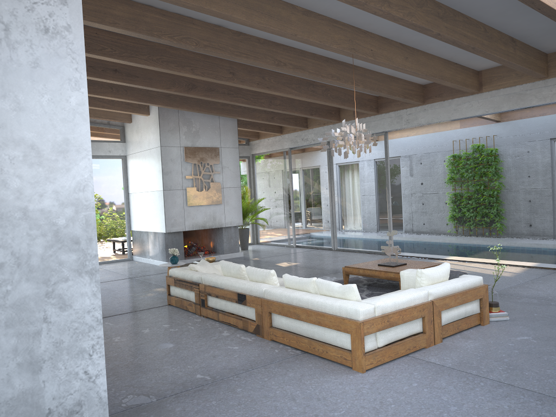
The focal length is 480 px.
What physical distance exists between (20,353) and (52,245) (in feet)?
1.22

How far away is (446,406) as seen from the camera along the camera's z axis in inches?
128

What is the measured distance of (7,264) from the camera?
1599 millimetres

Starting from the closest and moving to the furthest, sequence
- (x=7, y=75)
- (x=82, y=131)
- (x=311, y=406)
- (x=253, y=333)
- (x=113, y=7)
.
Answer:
(x=7, y=75) < (x=82, y=131) < (x=311, y=406) < (x=253, y=333) < (x=113, y=7)

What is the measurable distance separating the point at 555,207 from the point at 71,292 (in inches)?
498

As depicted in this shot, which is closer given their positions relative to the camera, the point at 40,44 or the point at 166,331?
the point at 40,44

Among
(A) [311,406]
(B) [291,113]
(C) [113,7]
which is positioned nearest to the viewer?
(A) [311,406]

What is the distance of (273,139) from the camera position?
13609mm

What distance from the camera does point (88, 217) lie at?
176 centimetres

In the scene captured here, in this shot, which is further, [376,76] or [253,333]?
[376,76]

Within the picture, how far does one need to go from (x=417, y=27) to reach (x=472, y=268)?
4.57 m

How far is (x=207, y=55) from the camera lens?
7.98m

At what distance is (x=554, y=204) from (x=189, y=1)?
10466mm

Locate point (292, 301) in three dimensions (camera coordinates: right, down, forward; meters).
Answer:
(0.14, 0.89, 4.64)

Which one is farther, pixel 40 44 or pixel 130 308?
pixel 130 308

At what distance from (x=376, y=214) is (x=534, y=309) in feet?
18.2

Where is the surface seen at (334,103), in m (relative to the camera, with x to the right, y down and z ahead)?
(1.15, -2.12, 9.75)

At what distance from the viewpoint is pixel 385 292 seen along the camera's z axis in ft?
22.6

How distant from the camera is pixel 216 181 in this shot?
11.5 m

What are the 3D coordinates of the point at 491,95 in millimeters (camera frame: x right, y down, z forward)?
(3772, -1994, 8523)

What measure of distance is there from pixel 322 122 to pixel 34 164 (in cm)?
1068

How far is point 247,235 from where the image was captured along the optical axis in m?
13.2

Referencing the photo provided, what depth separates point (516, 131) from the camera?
1245 centimetres
